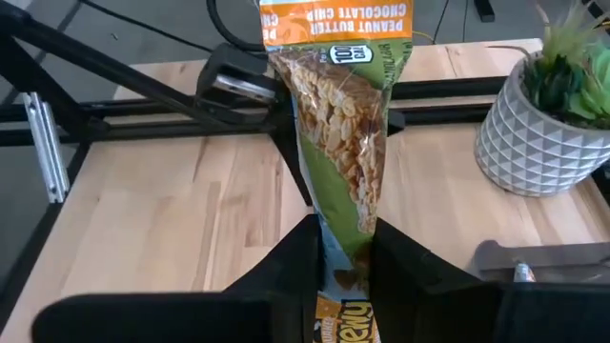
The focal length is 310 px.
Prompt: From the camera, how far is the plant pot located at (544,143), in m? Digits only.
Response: 0.318

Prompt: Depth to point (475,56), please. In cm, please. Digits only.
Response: 53.1

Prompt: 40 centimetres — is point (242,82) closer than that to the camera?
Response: Yes

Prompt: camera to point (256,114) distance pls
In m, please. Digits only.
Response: 0.481

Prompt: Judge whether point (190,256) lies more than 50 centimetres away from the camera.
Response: No

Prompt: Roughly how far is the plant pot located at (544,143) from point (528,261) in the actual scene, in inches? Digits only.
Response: 5.4

